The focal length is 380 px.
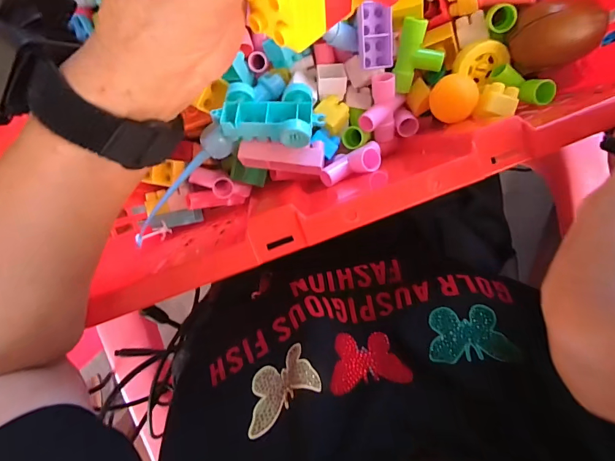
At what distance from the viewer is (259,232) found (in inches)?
9.60

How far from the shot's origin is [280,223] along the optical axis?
0.799 feet

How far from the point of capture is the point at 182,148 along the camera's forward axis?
0.365m

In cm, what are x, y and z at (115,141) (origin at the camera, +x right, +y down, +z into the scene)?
(-8.2, -3.8, 16.1)

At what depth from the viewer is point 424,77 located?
330 millimetres

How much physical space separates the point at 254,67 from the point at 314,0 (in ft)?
0.558

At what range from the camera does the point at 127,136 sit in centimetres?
16.3

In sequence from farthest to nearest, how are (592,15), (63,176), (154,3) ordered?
(592,15), (63,176), (154,3)

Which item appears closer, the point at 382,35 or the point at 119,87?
the point at 119,87

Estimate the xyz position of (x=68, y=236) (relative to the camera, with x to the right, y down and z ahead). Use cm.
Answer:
(-11.8, 0.3, 18.6)

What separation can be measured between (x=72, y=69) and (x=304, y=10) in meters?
0.098

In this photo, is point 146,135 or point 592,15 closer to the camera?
point 146,135

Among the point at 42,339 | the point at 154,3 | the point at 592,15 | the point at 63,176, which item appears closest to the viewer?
the point at 154,3

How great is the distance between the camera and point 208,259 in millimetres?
245

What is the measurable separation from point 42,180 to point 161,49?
0.081 meters

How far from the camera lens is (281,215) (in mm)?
243

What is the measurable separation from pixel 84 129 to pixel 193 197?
0.658 feet

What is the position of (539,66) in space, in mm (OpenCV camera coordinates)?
(188, -133, 306)

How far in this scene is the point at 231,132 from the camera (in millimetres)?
298

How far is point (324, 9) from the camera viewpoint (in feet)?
0.566

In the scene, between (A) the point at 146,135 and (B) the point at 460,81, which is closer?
(A) the point at 146,135

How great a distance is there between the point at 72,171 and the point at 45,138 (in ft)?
0.054

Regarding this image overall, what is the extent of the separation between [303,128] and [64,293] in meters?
0.187
